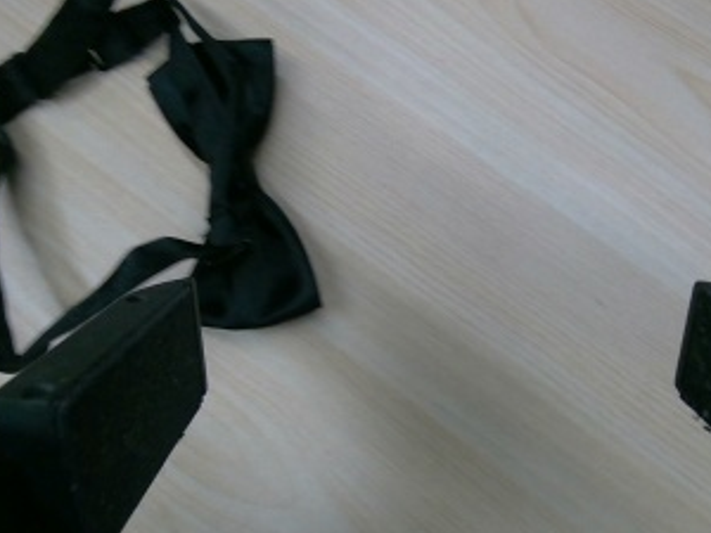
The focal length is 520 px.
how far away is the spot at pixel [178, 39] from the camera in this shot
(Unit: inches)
6.9 inches
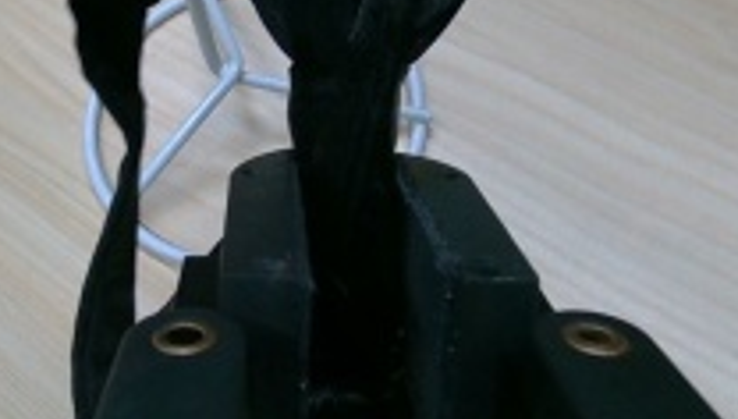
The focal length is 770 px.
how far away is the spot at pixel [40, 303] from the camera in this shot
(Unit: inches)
10.7 inches
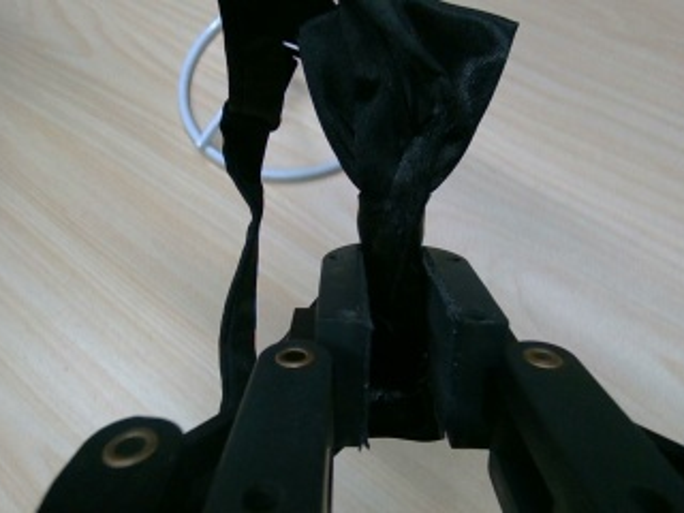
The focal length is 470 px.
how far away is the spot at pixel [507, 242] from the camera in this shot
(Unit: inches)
8.7 inches
